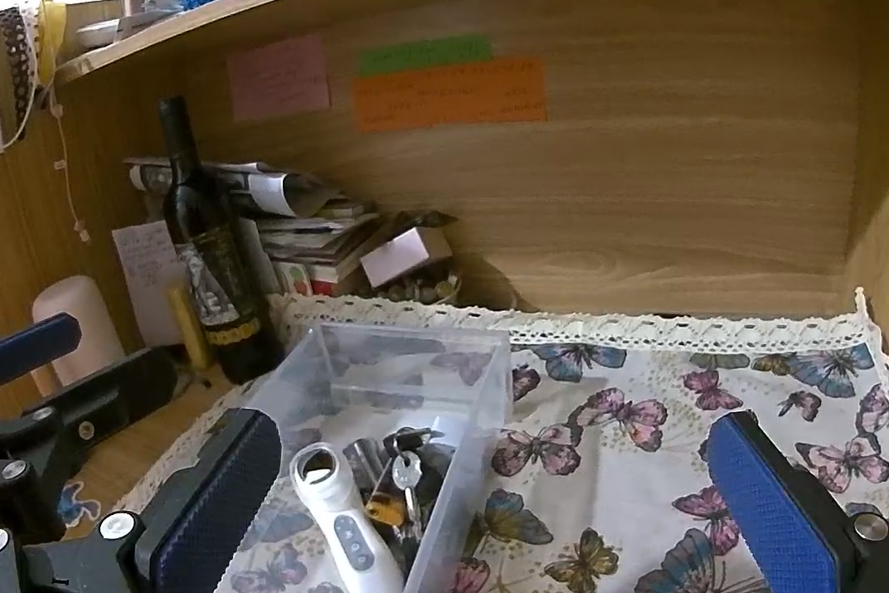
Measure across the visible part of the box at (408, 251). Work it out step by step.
True size: about 8.8 cm
Edges: (365, 271), (444, 236)
Size in the image = sqrt((444 - 365)^2 + (271 - 236)^2) = 86 px
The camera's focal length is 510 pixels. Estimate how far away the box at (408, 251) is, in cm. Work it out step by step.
Depth = focal length * true size / size in the image = 510 * 8.8 / 86 = 52.2 cm
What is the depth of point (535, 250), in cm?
53.5
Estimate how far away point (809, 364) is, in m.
0.379
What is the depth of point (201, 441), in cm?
37.7
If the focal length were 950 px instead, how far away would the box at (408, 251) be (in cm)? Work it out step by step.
Depth = focal length * true size / size in the image = 950 * 8.8 / 86 = 97.2 cm
